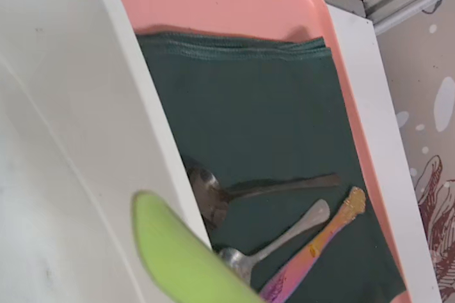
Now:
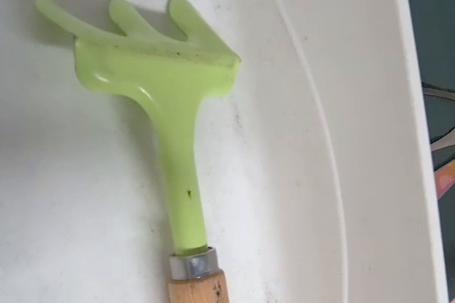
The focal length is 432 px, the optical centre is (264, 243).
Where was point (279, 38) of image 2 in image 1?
[75, 194]
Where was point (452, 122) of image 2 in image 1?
[302, 208]
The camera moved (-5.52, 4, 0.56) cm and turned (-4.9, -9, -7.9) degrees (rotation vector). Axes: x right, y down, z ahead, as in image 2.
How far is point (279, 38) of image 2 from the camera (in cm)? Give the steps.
Match in image 1: (75, 194)
Lens distortion: small, but non-square pixels can throw off triangulation
Depth by eye ≈ 19.3 cm
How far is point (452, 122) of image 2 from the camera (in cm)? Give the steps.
Match in image 1: (302, 208)
Lens distortion: small, but non-square pixels can throw off triangulation
Depth by eye ≈ 33.9 cm
